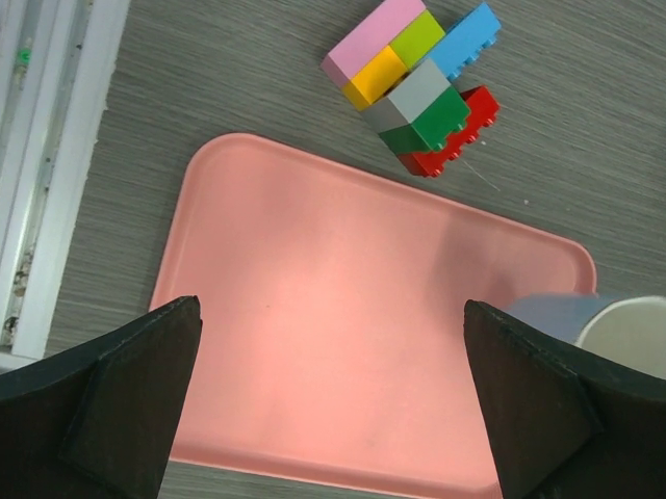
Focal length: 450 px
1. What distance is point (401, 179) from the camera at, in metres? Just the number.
0.312
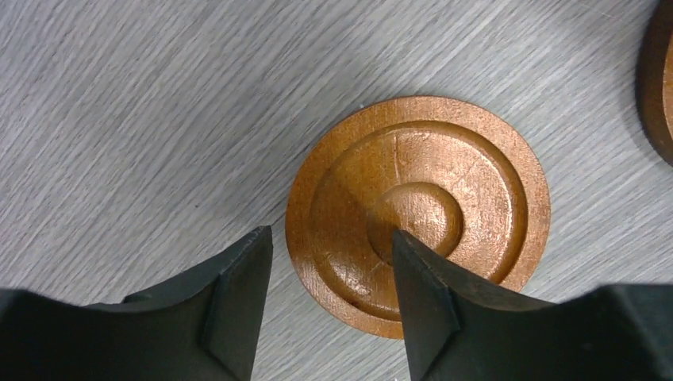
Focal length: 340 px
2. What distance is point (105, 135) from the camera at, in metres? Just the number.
0.145
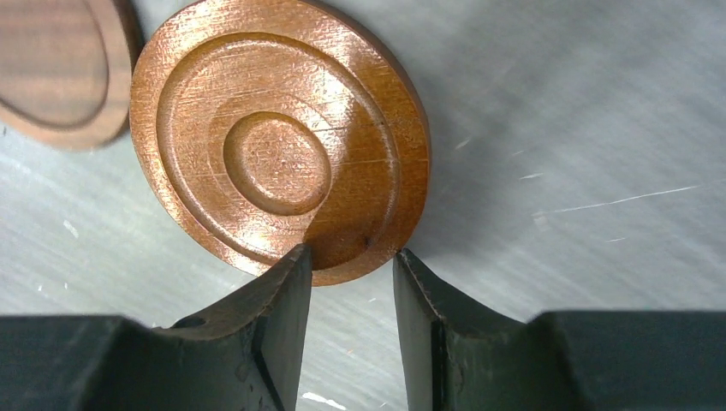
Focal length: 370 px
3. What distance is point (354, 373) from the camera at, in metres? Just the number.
0.200
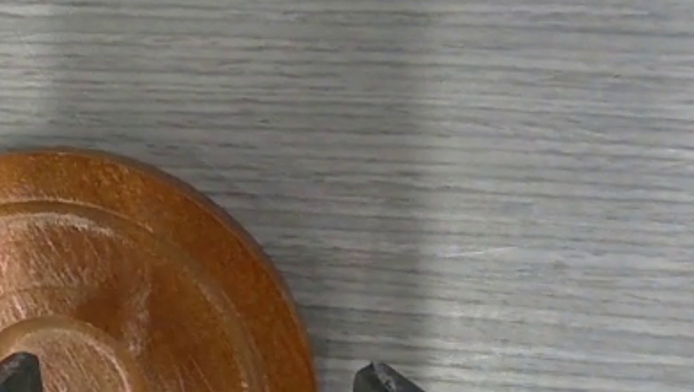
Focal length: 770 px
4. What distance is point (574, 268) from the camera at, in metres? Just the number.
0.163
